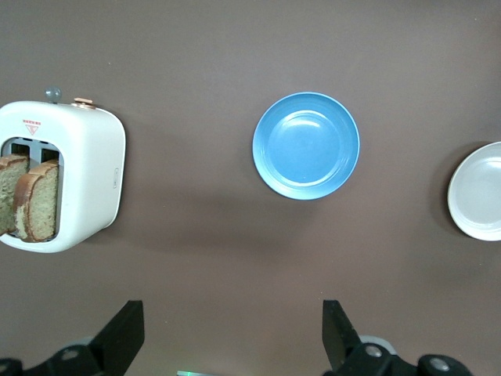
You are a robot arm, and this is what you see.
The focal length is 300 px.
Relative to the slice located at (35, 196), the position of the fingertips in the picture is lower.
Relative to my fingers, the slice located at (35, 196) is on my left.
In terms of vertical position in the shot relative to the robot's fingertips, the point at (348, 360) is further down.
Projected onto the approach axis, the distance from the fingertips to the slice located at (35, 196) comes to 23.5 cm.
